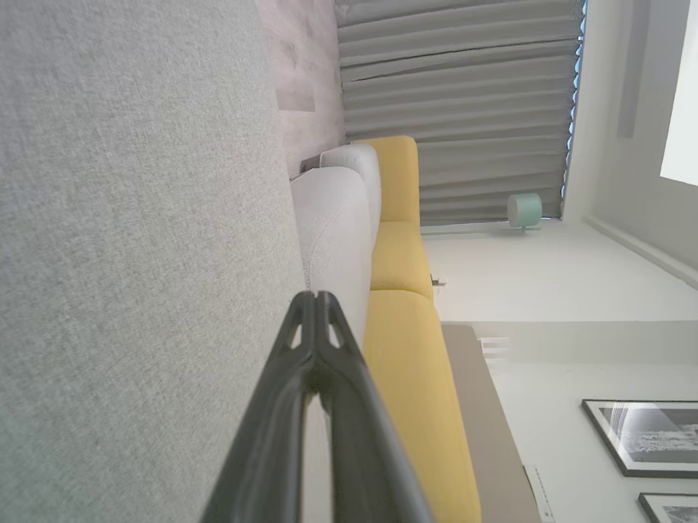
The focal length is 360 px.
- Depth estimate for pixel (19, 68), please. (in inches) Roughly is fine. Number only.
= 4
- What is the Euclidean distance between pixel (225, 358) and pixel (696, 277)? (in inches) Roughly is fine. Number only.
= 119
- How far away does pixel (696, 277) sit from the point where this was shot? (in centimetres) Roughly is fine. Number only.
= 228
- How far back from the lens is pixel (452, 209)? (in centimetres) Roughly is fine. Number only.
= 376
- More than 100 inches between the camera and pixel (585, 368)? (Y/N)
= N.
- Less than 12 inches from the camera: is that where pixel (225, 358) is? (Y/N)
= Y.
